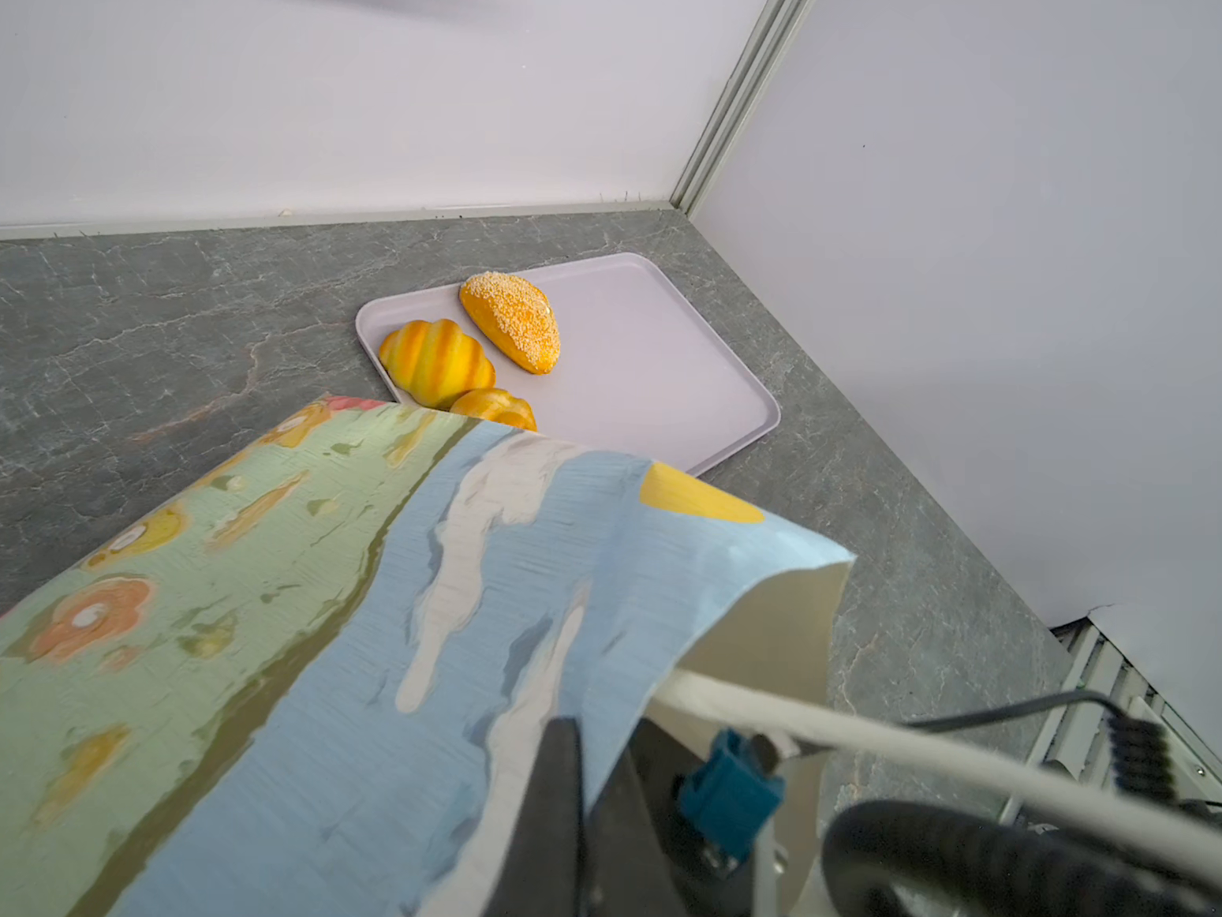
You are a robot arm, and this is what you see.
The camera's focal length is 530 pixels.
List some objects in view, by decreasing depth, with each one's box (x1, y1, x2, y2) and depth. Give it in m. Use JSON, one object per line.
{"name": "light purple tray", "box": [356, 253, 780, 475], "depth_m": 0.556}
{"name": "sesame bread bun", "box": [460, 272, 559, 375], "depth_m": 0.475}

